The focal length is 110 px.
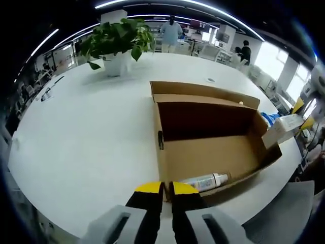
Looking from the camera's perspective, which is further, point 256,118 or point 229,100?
point 229,100

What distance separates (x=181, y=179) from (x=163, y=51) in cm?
287.7

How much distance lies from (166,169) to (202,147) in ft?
0.492

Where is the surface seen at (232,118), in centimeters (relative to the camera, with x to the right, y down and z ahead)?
(16.6, -3.7, 23.8)

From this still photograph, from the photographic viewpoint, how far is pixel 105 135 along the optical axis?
0.764 ft

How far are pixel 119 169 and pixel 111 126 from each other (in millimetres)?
117

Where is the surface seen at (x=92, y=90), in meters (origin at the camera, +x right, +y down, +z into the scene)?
(-0.320, -0.178, 0.348)

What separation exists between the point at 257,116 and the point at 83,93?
0.646 m

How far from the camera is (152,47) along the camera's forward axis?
40.1cm

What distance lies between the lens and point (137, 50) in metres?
0.305

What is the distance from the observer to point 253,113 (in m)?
0.235

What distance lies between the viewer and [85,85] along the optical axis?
1.236ft

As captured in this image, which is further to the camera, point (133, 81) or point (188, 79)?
point (188, 79)

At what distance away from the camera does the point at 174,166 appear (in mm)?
205

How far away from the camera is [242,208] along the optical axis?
15.2 centimetres

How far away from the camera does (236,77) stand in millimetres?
681

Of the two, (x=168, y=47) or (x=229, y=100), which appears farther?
(x=168, y=47)
